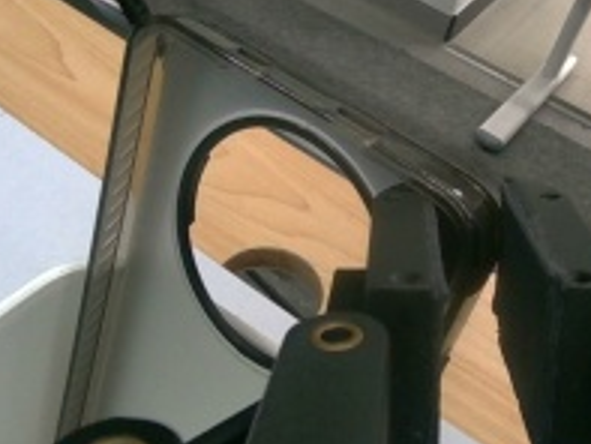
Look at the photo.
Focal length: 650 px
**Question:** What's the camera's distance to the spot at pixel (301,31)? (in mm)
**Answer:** About 1587 millimetres.

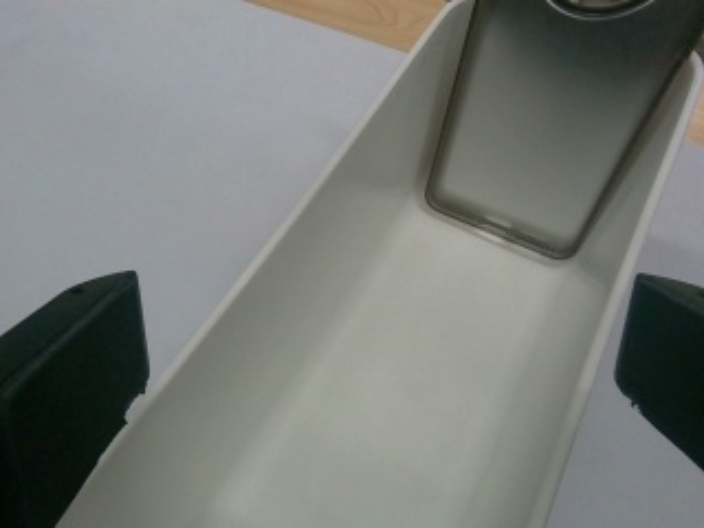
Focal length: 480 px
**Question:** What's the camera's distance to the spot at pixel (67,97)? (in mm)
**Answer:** About 329 millimetres.

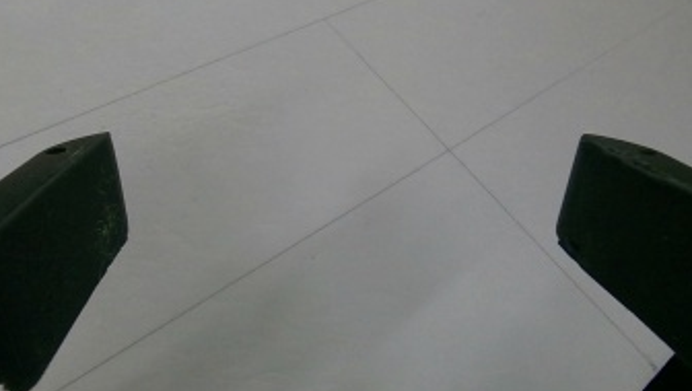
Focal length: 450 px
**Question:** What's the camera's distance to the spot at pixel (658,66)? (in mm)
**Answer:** About 249 millimetres.

